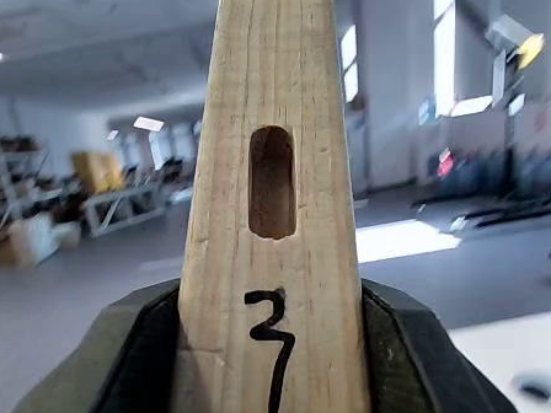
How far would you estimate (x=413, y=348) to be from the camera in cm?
5.8

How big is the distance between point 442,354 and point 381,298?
0.018 m

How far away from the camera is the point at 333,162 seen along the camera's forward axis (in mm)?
95

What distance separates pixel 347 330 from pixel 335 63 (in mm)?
79

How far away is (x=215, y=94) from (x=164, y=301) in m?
0.062

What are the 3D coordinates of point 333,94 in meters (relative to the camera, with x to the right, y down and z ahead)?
(0.016, -0.031, 0.108)

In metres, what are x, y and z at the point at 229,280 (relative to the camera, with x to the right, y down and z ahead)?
(-0.010, 0.016, 0.080)

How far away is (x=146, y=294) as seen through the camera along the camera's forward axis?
76 millimetres

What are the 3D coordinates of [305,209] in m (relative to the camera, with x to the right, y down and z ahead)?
(0.007, 0.001, 0.088)

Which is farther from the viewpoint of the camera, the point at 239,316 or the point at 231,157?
the point at 231,157

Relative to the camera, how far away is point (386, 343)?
0.216ft

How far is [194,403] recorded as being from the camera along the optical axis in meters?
0.066

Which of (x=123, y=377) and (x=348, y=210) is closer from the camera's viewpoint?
(x=123, y=377)

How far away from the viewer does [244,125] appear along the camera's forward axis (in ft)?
0.337

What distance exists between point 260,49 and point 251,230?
62 mm

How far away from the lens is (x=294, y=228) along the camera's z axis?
8.9 cm

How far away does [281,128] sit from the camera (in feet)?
0.334

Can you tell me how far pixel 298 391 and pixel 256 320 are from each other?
1.6 centimetres

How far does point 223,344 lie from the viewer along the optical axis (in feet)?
0.236
